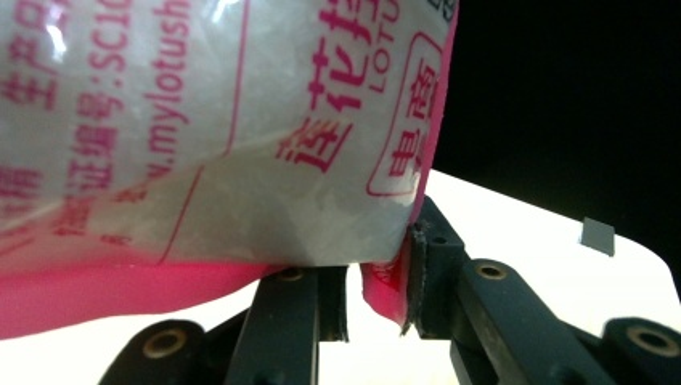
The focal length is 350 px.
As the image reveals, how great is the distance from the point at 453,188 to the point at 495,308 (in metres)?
0.230

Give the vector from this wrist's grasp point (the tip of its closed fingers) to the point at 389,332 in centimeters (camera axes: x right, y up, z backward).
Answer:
(1.3, -5.7, -4.7)

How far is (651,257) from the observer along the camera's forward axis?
23.0 cm

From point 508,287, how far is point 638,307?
0.184 m

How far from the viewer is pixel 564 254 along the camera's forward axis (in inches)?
8.82

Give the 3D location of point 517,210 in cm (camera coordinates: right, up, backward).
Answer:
(13.6, -1.4, -26.6)

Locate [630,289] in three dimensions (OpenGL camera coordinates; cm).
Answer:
(16.8, -5.6, -20.0)

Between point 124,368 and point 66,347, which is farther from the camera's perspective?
point 66,347

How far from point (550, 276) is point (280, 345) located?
0.201 meters

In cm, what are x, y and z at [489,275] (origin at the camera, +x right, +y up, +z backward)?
(3.1, -1.7, -7.2)

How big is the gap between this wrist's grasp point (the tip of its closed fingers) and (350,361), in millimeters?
72

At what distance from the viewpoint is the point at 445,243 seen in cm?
7.7

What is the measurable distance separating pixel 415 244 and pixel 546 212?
236 millimetres

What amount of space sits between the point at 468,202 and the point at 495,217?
0.073ft

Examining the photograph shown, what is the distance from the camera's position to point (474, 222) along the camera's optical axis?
0.246 meters

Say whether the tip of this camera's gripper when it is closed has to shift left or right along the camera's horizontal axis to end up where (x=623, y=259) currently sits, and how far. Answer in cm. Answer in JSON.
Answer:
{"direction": "right", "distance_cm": 17.5}

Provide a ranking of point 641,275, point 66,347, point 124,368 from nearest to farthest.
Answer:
point 124,368 → point 66,347 → point 641,275

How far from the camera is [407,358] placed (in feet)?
0.491

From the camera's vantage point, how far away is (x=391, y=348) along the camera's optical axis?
0.502ft

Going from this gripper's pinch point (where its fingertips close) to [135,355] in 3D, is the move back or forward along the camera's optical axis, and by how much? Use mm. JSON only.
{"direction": "back", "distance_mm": 60}

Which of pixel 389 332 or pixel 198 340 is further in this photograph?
pixel 389 332

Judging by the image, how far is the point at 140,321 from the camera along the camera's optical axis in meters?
0.147

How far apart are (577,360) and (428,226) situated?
3.9cm

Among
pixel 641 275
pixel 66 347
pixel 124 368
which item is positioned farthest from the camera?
pixel 641 275

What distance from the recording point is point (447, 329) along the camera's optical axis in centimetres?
7.9

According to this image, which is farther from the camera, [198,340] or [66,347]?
[66,347]

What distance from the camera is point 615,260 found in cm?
22.2
